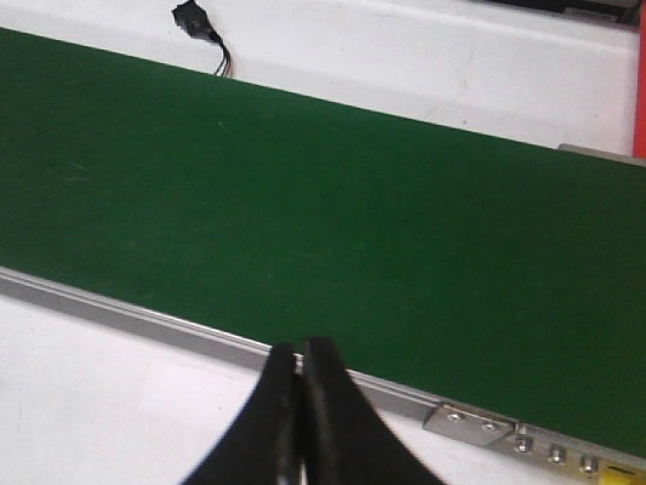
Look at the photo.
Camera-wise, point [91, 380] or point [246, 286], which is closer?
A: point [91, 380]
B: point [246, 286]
B
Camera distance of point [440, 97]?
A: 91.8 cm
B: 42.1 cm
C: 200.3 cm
B
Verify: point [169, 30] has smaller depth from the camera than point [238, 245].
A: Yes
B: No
B
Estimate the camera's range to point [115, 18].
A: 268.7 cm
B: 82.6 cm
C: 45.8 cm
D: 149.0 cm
C
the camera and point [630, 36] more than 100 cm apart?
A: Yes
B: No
B
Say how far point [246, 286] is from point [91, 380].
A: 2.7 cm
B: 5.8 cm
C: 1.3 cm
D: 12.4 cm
D
